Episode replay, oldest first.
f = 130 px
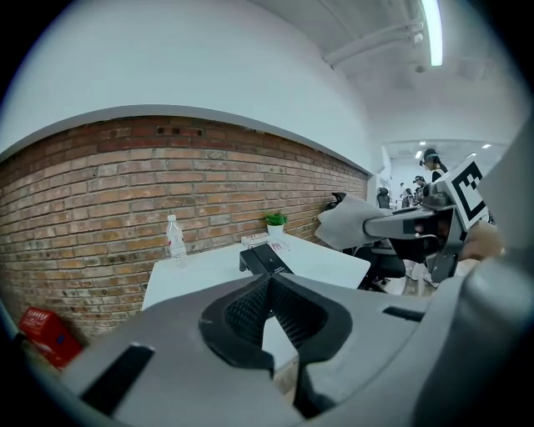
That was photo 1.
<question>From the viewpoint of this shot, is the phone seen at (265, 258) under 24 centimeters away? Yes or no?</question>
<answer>no</answer>
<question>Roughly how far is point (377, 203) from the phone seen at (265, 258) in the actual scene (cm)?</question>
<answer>297.3 centimeters</answer>
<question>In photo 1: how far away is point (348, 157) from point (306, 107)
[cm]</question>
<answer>About 78.2 centimeters, straight-line.</answer>
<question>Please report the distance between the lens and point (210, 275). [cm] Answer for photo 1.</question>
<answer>Around 43.1 centimeters.</answer>
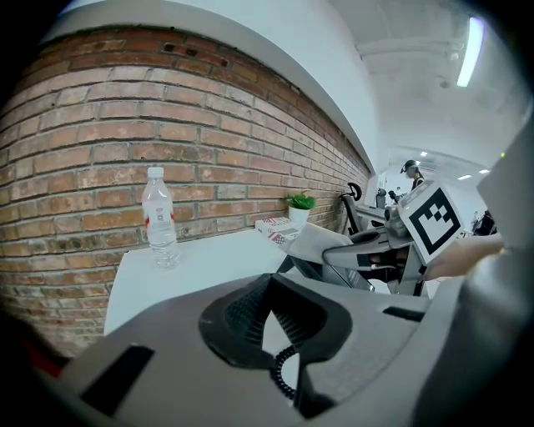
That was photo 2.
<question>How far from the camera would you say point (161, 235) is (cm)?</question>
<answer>That's 21.4 centimeters.</answer>
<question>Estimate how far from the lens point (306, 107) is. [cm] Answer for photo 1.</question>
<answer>Around 75.6 centimeters.</answer>
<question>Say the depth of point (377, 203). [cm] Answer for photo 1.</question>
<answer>Around 220.4 centimeters.</answer>
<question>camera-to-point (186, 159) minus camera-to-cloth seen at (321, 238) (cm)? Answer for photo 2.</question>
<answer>That's about 11.3 centimeters.</answer>
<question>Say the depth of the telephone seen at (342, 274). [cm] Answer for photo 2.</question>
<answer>21.2 centimeters.</answer>
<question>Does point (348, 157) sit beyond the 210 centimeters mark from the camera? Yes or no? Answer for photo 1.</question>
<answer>no</answer>
